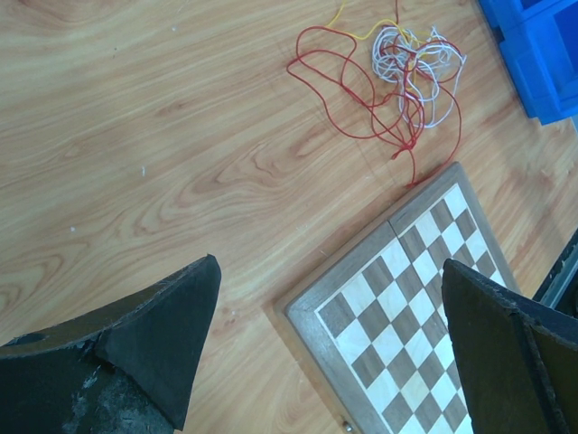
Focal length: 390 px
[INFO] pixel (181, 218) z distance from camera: 326mm
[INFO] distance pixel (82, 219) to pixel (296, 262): 176mm
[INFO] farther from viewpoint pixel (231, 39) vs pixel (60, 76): pixel (231, 39)
